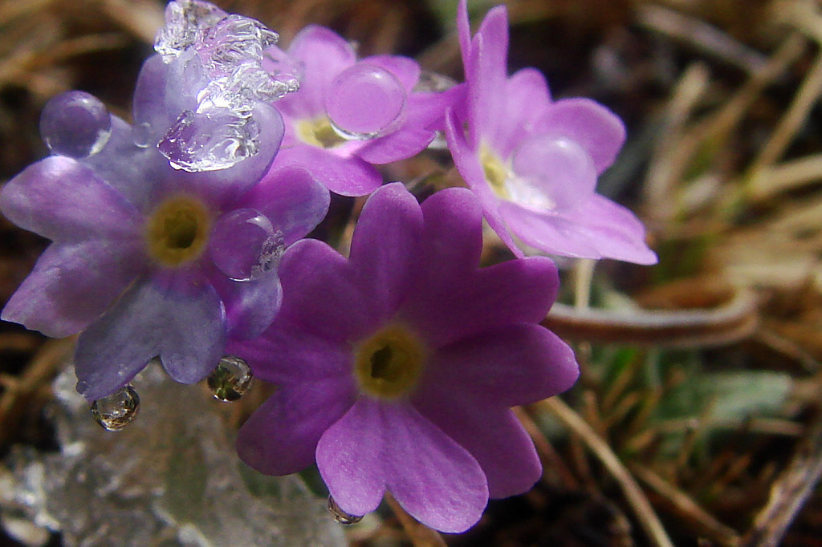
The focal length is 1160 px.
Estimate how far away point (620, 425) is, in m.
0.080
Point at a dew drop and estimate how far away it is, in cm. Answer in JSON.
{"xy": [551, 174], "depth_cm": 6.2}
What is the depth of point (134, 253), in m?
0.053
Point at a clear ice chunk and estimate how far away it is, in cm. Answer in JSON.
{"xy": [209, 139], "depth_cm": 5.1}
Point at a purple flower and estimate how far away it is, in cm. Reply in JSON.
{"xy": [407, 363], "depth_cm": 5.7}
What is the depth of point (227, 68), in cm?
5.2
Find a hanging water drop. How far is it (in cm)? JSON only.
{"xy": [365, 102], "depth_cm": 5.5}
